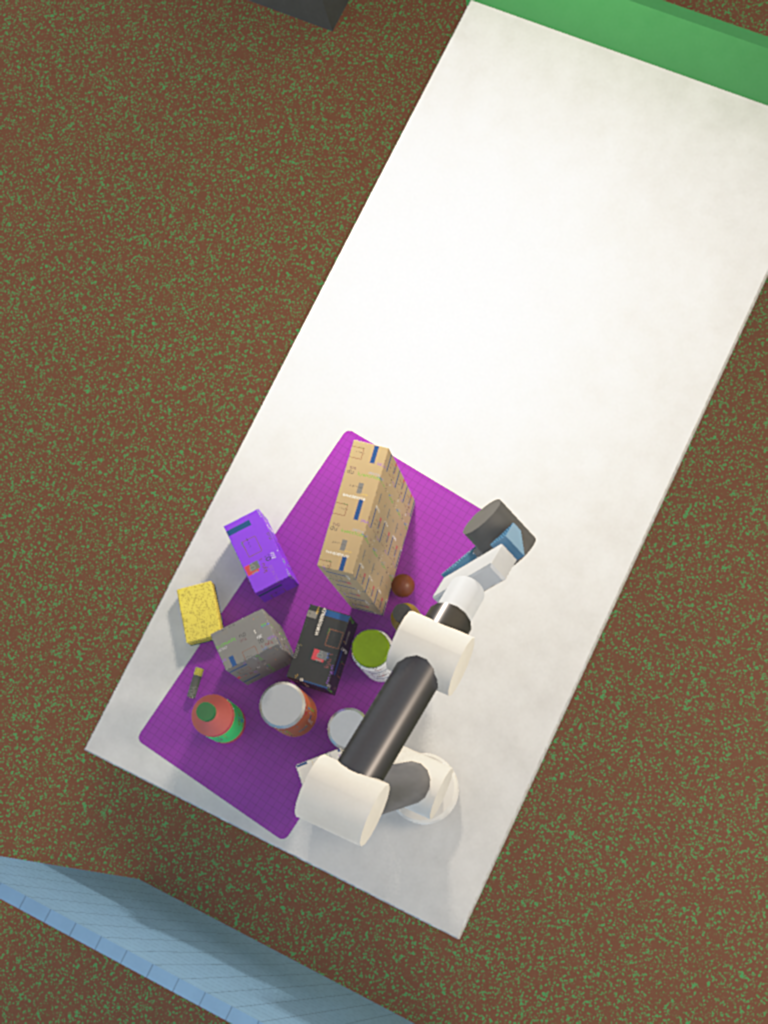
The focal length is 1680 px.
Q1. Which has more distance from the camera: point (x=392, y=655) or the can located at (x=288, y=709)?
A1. can located at (x=288, y=709)

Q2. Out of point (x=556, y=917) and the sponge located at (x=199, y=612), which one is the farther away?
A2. point (x=556, y=917)

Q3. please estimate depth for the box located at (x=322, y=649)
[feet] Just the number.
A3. 8.8

